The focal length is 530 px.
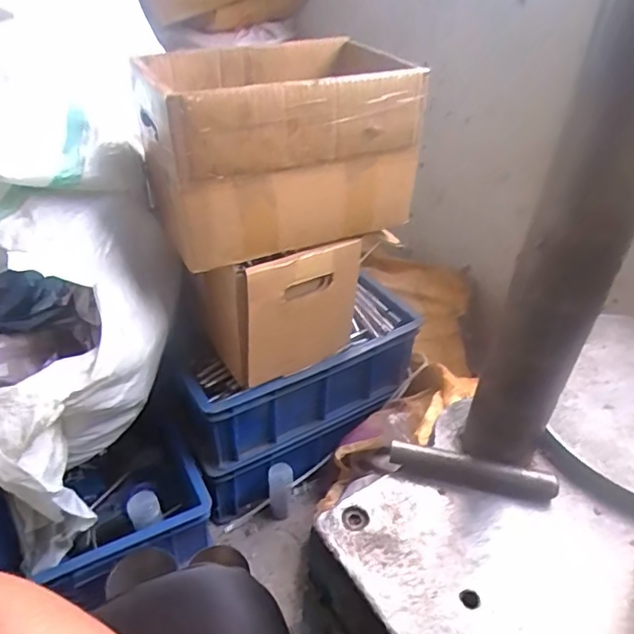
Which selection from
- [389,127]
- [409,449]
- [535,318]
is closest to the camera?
[535,318]

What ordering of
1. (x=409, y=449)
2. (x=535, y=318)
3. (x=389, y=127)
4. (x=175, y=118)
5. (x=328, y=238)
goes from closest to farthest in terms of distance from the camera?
(x=535, y=318)
(x=409, y=449)
(x=175, y=118)
(x=389, y=127)
(x=328, y=238)

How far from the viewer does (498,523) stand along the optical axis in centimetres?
43.6

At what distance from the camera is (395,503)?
44.5 cm

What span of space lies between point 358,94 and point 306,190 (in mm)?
117

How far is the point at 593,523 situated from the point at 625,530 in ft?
0.081

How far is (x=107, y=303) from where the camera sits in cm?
58.4

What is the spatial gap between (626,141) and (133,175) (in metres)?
0.545

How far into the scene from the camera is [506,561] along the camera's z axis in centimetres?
41.2

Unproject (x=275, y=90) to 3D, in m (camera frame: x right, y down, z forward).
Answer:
(-0.042, -0.228, 0.533)

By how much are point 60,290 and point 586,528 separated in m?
0.562

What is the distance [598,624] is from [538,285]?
0.246m

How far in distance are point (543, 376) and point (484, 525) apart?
0.432 ft

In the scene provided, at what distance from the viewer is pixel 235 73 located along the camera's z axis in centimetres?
69.6

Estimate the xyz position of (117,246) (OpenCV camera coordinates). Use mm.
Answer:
(-237, -84, 631)

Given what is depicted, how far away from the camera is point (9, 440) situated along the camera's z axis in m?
0.495

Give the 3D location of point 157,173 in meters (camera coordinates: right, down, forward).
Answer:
(-0.185, -0.167, 0.616)

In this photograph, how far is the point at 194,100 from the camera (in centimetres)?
51.7

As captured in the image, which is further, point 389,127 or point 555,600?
point 389,127

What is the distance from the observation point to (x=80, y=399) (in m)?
0.551

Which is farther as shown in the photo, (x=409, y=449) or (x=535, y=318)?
(x=409, y=449)

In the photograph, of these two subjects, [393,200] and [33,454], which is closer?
[33,454]

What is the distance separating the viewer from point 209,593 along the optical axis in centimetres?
37.1
